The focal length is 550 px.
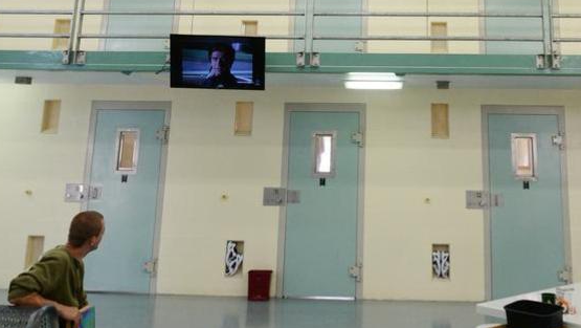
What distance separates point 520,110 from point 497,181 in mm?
915

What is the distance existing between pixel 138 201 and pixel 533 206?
477cm

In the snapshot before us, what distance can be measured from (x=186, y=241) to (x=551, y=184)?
443 centimetres

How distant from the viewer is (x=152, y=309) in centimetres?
668

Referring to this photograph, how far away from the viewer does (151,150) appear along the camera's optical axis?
754 centimetres

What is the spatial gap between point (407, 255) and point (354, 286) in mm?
718

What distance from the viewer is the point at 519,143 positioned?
6.29m

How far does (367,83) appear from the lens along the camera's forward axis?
6100mm

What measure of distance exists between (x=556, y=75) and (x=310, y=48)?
8.01 ft

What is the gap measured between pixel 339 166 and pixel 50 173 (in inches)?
140

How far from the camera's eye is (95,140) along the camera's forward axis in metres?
7.75

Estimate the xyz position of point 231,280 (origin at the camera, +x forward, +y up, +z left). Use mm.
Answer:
(7228, -1332, 591)

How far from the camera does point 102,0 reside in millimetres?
7808

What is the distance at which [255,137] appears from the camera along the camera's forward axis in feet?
23.6

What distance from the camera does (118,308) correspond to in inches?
267

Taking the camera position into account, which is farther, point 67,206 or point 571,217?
point 67,206

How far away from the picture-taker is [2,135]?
8111 millimetres

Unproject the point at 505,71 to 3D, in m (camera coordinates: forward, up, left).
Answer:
(5.00, 0.87, -2.07)

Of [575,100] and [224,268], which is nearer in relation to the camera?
[575,100]

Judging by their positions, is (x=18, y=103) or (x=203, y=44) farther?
(x=18, y=103)

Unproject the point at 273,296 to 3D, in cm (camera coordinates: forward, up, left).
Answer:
(705, -151, 11)
